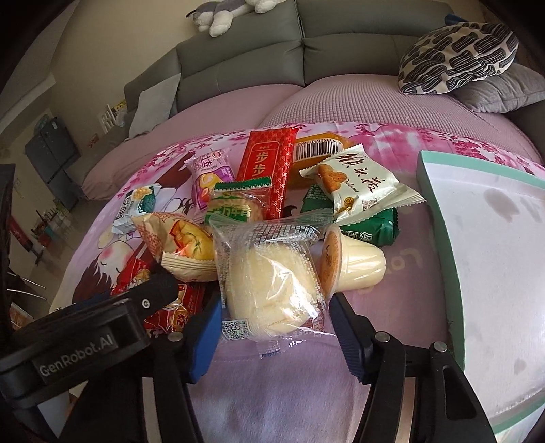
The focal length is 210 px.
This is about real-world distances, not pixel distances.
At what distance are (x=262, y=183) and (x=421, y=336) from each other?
15.9 cm

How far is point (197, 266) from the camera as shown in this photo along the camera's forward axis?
12.8 cm

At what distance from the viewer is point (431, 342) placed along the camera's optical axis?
9.1cm

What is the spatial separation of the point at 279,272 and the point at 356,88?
1.702ft

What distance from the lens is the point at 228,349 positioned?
0.414 ft

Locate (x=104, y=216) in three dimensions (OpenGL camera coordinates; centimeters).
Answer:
(-32.5, 4.6, -29.6)

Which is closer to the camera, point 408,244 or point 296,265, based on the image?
point 296,265

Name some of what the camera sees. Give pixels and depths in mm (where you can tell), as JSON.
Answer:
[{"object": "long red wafer pack", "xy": [267, 170], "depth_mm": 186}, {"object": "clear-wrapped pale cake", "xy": [272, 286]}, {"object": "jelly cup", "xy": [351, 266], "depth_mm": 109}]

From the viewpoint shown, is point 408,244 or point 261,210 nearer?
point 408,244

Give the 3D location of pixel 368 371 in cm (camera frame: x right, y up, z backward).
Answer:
(3.3, -4.7, -6.0)

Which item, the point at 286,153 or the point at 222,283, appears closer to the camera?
the point at 222,283

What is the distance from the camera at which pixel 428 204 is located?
0.454 feet

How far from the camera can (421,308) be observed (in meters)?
0.106

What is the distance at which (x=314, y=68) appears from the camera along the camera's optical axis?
64.2cm

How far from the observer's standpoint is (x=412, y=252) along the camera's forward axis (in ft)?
0.428

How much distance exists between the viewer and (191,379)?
0.189 ft

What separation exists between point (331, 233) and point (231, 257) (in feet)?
0.192

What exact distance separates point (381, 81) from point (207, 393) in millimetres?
701
